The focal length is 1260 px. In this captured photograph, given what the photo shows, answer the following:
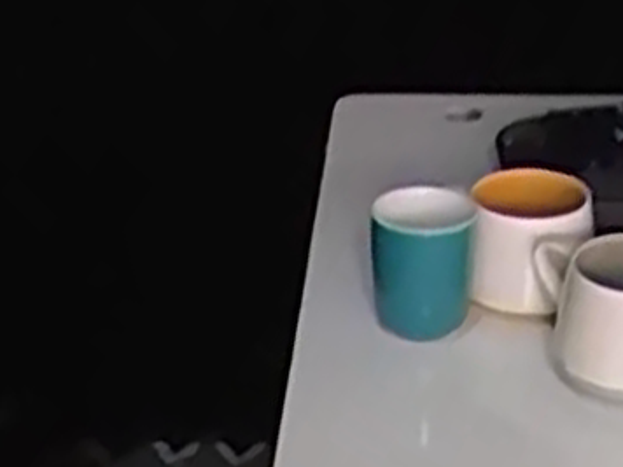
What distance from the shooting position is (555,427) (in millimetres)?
745

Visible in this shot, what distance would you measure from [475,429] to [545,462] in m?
0.06

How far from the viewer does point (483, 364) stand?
2.573ft

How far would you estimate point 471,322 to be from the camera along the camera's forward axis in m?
0.80

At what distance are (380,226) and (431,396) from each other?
0.13 metres

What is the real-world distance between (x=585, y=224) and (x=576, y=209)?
0.045 ft

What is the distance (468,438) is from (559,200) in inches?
6.45

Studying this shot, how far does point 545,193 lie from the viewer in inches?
32.35

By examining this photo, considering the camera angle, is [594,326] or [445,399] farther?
[445,399]

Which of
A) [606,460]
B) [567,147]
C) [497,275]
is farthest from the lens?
[567,147]

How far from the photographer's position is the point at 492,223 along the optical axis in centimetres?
79.0

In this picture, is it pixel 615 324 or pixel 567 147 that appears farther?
pixel 567 147

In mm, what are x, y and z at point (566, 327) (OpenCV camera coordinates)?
(157, 58, 772)

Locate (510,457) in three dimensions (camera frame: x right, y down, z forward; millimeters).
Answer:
(124, 139, 781)

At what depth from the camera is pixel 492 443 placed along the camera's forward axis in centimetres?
79.0

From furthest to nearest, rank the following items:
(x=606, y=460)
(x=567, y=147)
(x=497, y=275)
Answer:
(x=567, y=147) → (x=497, y=275) → (x=606, y=460)

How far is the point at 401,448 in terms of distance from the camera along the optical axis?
86.3 cm

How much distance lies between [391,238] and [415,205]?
0.03m

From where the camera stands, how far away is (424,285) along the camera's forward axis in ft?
2.56

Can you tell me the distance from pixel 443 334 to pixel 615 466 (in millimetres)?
146

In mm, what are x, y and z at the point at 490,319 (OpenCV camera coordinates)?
(114, 54, 797)

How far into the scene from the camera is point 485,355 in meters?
0.79
